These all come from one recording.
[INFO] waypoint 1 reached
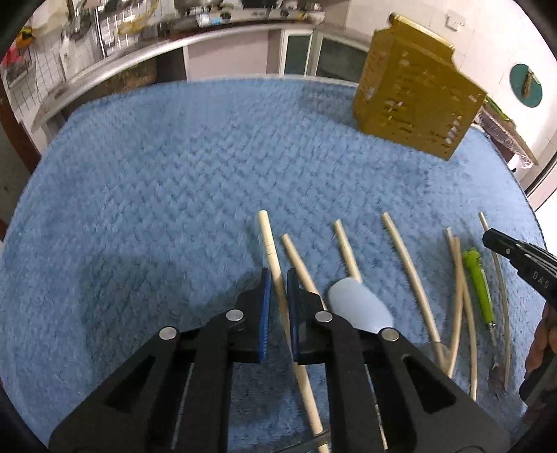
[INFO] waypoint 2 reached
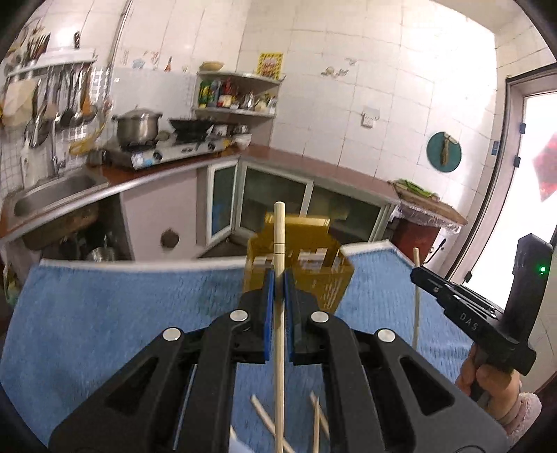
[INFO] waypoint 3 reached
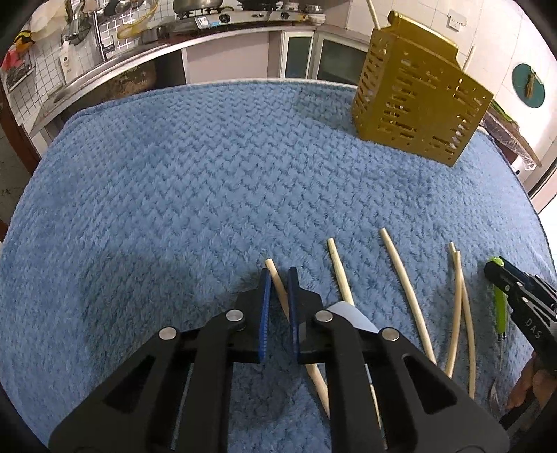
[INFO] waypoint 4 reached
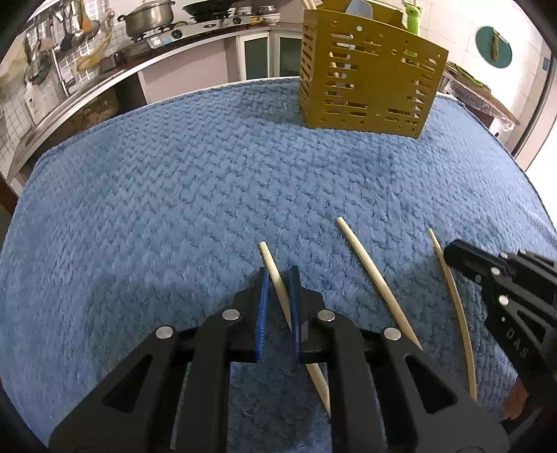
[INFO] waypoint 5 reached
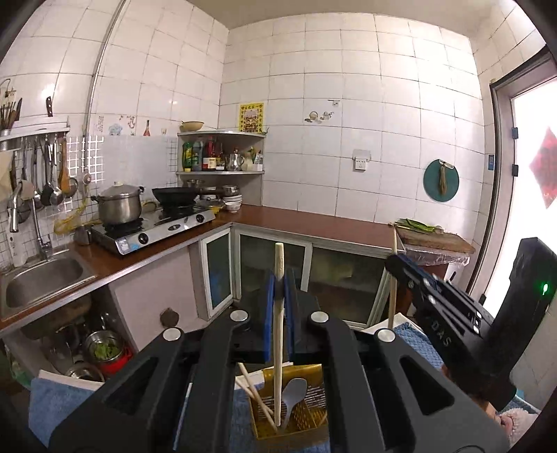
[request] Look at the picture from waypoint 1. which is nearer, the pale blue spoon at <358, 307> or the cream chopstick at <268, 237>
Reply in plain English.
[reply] That's the pale blue spoon.
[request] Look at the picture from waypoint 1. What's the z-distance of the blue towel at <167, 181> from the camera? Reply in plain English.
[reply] That's 6.7 in.
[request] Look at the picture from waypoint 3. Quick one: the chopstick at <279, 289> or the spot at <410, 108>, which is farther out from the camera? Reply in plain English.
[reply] That would be the spot at <410, 108>.
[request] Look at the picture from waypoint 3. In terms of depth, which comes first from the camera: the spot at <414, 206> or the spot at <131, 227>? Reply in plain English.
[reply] The spot at <131, 227> is in front.
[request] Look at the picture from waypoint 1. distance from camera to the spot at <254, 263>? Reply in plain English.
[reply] Somewhere near 5.5 in.
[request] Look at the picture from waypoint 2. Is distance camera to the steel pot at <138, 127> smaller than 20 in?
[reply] No
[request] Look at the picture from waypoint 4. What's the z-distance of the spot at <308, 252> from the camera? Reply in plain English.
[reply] Estimated at 5.3 in.
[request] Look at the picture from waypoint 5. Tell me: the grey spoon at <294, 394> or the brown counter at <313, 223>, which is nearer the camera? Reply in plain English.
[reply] The grey spoon, it seems.
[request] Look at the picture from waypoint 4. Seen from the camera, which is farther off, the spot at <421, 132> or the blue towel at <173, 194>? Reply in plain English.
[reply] The more distant is the spot at <421, 132>.
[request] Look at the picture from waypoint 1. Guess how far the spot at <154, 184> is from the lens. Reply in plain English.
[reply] It's 6.6 in away.
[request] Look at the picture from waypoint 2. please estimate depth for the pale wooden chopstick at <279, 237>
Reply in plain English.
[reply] The depth is 5.2 in.
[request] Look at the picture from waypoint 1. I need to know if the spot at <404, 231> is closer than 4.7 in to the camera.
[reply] No
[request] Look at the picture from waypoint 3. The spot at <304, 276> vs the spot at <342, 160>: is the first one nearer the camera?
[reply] Yes
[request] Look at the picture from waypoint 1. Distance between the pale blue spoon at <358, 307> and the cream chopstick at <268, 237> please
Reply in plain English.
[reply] It comes to 2.9 in.
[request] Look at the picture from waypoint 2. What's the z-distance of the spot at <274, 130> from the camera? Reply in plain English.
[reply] Estimated at 73.9 in.
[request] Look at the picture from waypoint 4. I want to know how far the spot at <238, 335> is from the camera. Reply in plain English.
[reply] Roughly 2.7 in.
